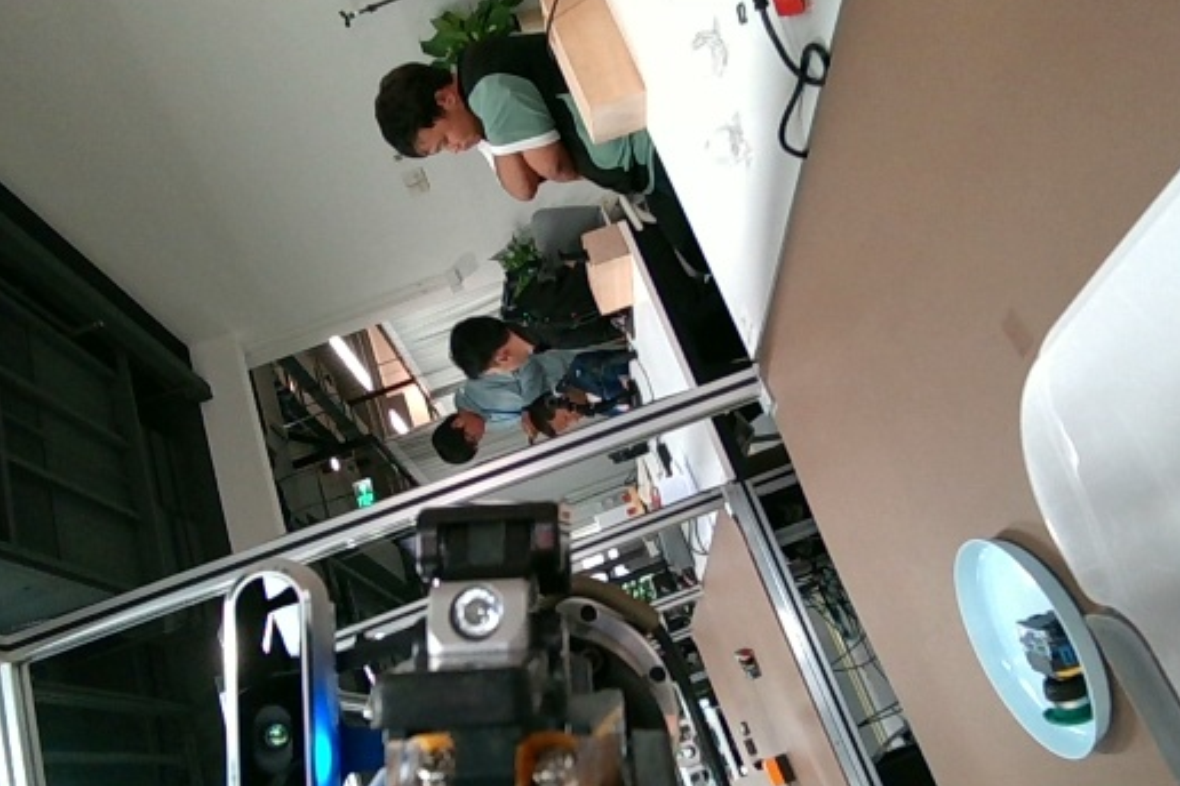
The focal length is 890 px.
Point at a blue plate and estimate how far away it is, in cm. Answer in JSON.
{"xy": [1005, 586], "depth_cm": 73.0}
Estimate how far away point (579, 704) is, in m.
0.127
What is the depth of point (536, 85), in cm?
239.4
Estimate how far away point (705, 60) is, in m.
1.049
